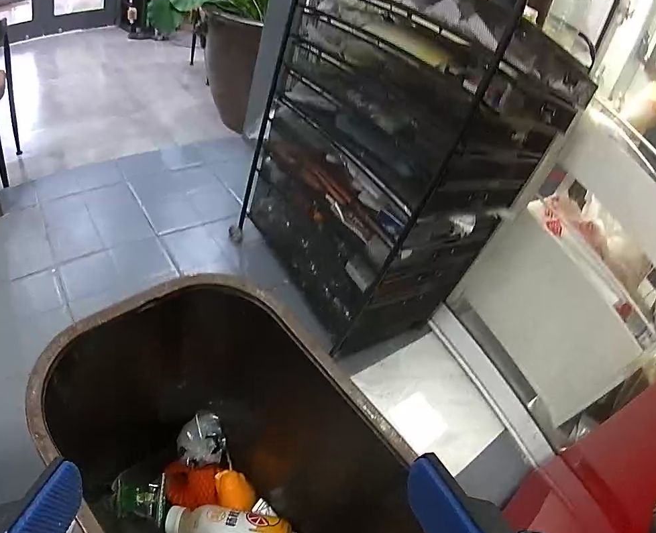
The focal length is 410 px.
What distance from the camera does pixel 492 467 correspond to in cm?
88.6

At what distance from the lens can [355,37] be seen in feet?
2.22

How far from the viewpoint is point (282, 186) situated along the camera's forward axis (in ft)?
3.18

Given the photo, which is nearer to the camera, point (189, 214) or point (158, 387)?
point (158, 387)

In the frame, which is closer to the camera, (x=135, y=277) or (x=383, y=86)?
(x=383, y=86)

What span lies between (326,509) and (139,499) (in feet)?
0.74

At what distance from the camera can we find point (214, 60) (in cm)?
169.1

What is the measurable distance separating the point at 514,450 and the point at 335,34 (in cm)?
105.5

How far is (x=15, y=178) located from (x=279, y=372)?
5.277 feet

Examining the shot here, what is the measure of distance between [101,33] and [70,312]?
3.46 meters

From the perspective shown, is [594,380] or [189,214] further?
[189,214]

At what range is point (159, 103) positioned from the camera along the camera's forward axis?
200.8 centimetres

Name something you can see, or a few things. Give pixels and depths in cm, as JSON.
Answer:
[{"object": "brown bin", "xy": [137, 310], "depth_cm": 28.1}]

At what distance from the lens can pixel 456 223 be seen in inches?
28.34

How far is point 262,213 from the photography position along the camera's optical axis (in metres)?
1.07

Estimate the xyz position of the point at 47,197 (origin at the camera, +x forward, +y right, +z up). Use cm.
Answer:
(106.2, -85.2, 25.7)

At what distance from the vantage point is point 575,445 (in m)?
0.80

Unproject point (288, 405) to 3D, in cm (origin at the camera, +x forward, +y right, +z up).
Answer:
(34.8, -3.4, -12.3)
